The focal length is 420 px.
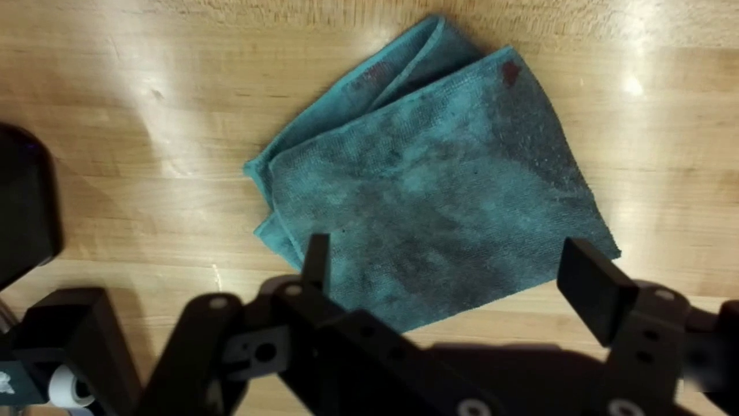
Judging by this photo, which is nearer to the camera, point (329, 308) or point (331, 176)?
point (329, 308)

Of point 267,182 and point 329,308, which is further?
point 267,182

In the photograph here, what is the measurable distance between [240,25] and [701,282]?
387mm

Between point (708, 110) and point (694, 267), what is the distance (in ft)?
0.403

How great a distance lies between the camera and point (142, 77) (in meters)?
0.285

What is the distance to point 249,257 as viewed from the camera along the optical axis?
0.346 meters

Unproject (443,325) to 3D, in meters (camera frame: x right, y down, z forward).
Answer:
(0.064, 0.101, 0.367)

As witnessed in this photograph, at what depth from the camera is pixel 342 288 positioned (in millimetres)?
321

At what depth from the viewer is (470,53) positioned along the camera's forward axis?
0.851 feet

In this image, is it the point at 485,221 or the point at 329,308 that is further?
the point at 485,221

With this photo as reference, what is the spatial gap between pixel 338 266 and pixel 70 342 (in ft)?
0.693

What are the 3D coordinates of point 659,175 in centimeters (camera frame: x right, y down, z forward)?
(20.3, -2.3, 29.8)

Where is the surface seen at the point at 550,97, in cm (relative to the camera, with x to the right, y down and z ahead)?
(11.9, -7.3, 27.9)

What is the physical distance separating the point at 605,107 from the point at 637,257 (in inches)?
4.88

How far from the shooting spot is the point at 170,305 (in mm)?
373

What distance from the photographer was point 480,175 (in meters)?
0.288

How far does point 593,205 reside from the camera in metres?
0.288

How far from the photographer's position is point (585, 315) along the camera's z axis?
14.6cm

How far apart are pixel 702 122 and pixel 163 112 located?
365 millimetres

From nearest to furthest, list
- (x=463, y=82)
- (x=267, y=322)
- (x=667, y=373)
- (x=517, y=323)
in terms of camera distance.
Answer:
(x=667, y=373) → (x=267, y=322) → (x=463, y=82) → (x=517, y=323)

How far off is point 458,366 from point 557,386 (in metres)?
0.021

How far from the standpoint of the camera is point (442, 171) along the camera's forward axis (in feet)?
0.944

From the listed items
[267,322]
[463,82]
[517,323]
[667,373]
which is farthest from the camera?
[517,323]
